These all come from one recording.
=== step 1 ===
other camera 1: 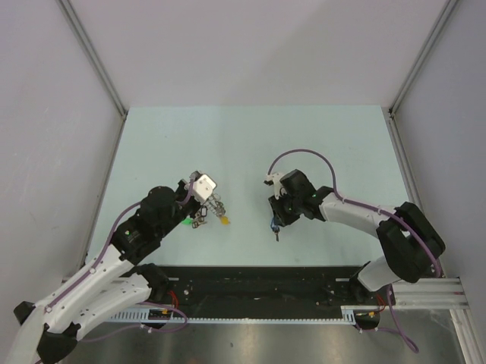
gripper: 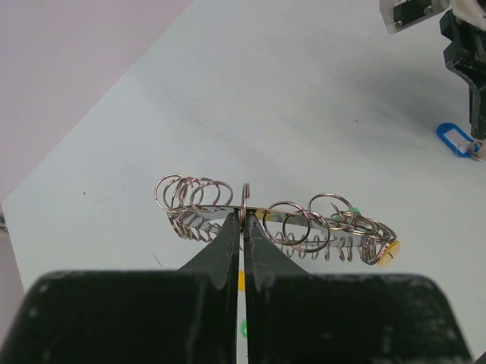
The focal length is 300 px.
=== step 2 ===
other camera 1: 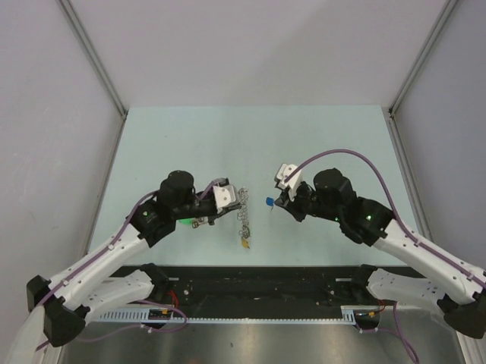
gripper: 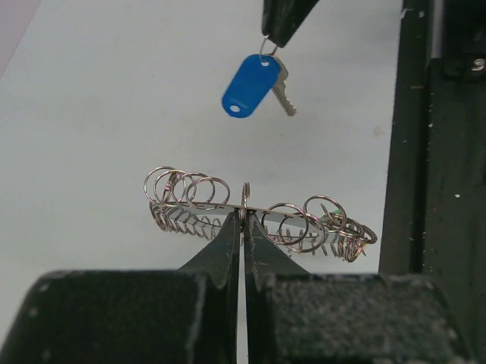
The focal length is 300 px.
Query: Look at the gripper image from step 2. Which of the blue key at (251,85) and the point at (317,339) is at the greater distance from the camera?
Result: I think the blue key at (251,85).
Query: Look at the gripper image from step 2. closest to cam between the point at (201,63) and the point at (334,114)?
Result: The point at (334,114) is nearer.
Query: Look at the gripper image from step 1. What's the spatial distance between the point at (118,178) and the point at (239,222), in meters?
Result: Just about 0.443 metres.
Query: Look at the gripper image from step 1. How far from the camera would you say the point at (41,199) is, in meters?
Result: Maybe 0.576 metres.
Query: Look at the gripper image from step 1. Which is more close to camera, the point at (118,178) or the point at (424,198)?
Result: I'd say the point at (424,198).
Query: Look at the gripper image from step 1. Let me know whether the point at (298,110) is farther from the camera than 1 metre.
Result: No
